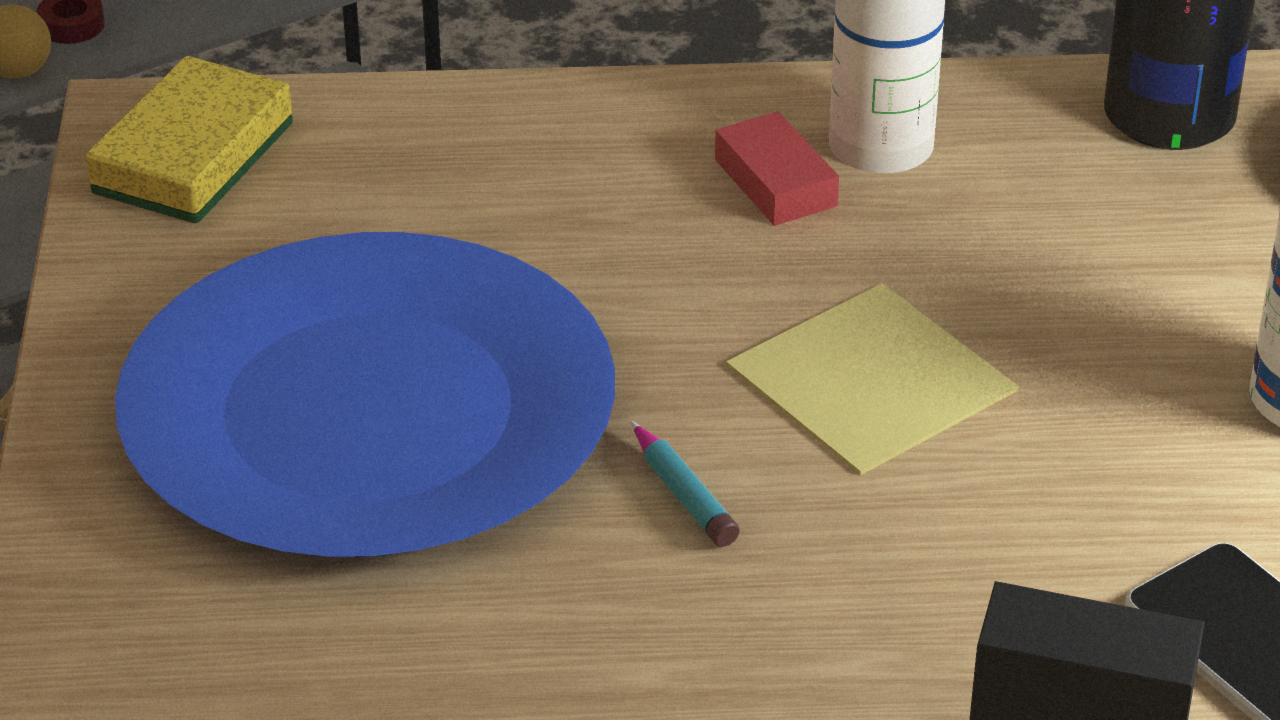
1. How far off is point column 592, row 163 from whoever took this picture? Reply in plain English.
I'd say 5.6 feet.
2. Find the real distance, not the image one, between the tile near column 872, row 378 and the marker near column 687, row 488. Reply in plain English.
~0.4 feet
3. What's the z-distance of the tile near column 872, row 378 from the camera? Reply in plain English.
Its depth is about 5.1 feet.
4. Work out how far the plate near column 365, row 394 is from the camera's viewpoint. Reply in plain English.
About 5.0 feet.
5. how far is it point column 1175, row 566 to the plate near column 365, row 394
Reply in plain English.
Around 1.4 feet.
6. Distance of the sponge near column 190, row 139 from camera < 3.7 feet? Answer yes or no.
no
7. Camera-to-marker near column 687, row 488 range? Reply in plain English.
Depth: 4.8 feet.
